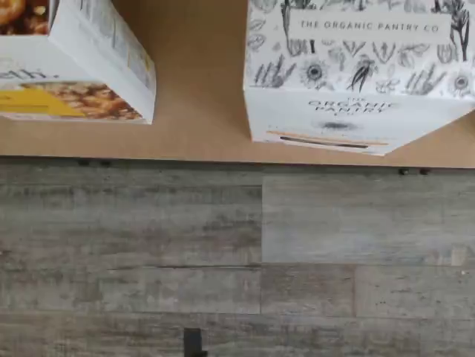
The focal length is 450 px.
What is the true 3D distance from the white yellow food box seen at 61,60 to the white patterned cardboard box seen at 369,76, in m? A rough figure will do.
About 0.16m apart.
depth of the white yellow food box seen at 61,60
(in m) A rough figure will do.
The white yellow food box seen at 61,60 sits about 0.24m away.
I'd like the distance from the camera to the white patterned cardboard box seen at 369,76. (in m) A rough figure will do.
Roughly 0.22m from the viewpoint.
